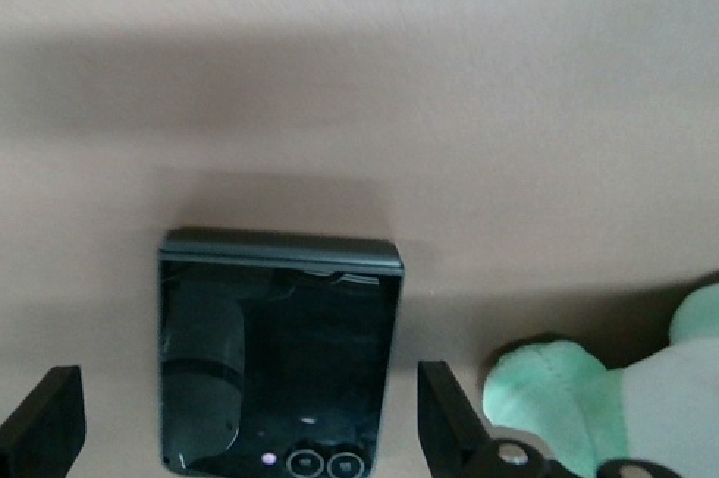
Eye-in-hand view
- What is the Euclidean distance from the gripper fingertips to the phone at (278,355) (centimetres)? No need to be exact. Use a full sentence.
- From the end effector fingertips to the phone at (278,355) it is 1cm.
